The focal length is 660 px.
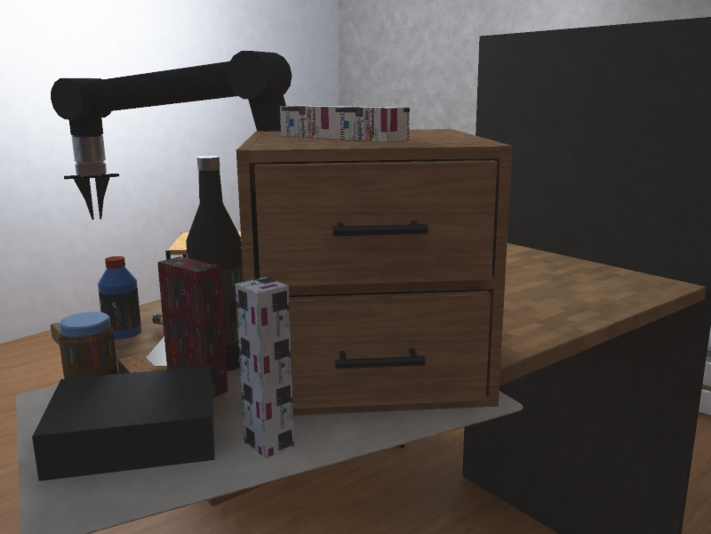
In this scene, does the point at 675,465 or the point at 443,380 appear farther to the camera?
the point at 675,465

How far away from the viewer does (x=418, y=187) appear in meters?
0.744

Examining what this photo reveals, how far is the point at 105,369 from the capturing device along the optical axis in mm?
853

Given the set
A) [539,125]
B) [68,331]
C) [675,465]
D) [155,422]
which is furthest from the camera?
[539,125]

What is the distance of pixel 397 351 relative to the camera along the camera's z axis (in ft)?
2.607

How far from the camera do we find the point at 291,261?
0.755 m

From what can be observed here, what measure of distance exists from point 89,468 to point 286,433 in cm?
20.8

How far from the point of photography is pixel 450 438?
221.7cm

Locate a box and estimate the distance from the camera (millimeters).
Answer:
(126,423), 696 millimeters

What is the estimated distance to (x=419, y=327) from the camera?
2.587ft

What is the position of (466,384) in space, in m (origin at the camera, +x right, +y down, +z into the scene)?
(0.136, 0.144, 0.813)

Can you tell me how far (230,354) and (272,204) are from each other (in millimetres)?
297

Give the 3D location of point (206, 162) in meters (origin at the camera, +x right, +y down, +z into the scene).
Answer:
(-0.200, -0.140, 0.889)

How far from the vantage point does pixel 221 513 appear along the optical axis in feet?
6.015

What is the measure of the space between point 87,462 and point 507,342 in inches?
25.18

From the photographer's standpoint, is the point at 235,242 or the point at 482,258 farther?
the point at 235,242

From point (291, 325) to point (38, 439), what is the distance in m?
0.288

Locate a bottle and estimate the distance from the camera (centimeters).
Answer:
[120, 298], 106.1 centimeters

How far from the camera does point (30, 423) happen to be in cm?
80.5
